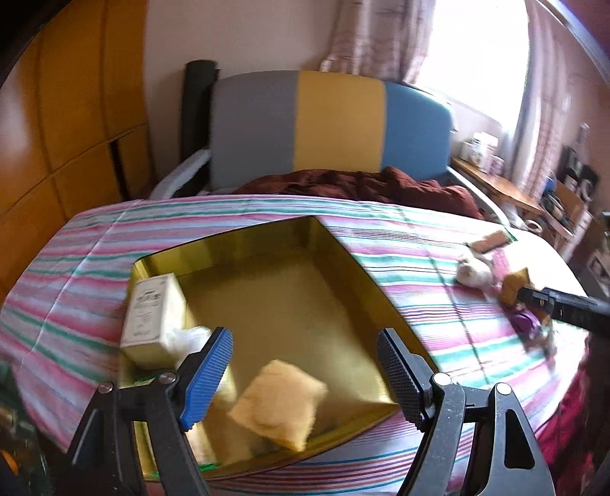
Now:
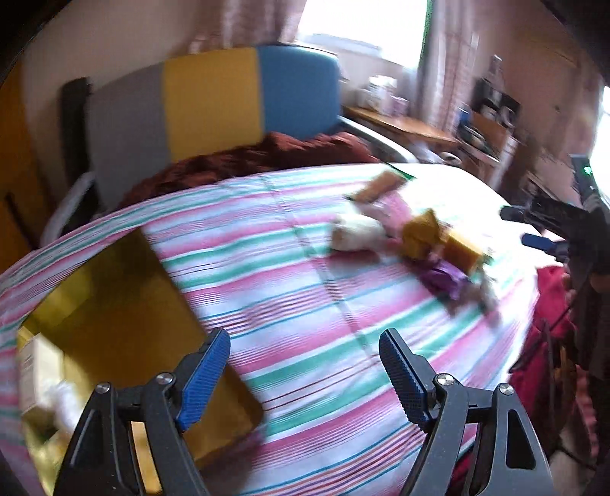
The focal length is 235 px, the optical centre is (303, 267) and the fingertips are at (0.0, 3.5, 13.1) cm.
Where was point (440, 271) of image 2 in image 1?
[525, 316]
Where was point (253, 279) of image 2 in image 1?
[402, 288]
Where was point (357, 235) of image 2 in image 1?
[478, 275]
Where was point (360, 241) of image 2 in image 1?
[479, 280]
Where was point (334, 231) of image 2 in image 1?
[462, 268]
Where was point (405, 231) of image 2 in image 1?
[505, 281]
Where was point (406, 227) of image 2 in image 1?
[507, 277]
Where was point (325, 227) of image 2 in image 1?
[452, 263]
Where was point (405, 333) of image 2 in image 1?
[499, 354]
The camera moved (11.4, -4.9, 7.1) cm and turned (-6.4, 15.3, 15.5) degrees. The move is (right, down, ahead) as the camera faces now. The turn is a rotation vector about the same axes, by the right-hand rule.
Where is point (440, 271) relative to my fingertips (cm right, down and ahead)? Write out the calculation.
In image 1: (525, 316)
Lens distortion: too large to triangulate
Depth by eye ≈ 27.0 cm
Right of the camera ≈ 18.0 cm
Down from the camera ≈ 0.5 cm
Offset = (right, down, depth) − fingertips = (18.0, 0.5, 27.0) − (0.0, 3.5, 13.1) = (18.0, -3.0, 13.9) cm
Is that point where the fingertips would close? no
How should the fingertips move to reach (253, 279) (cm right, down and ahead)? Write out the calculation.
In image 1: (402, 288)
Lens distortion: too large to triangulate
Depth by eye ≈ 27.1 cm
Right of the camera = (x − centre x) × depth / focal length = (253 − 303) × 27.1 / 235 = -5.8 cm
Down from the camera = (y − centre y) × depth / focal length = (279 − 267) × 27.1 / 235 = 1.4 cm
Offset = (right, down, depth) − fingertips = (-5.8, 1.4, 27.1) − (0.0, 3.5, 13.1) = (-5.8, -2.1, 14.0) cm
Is that point where the fingertips would close? no
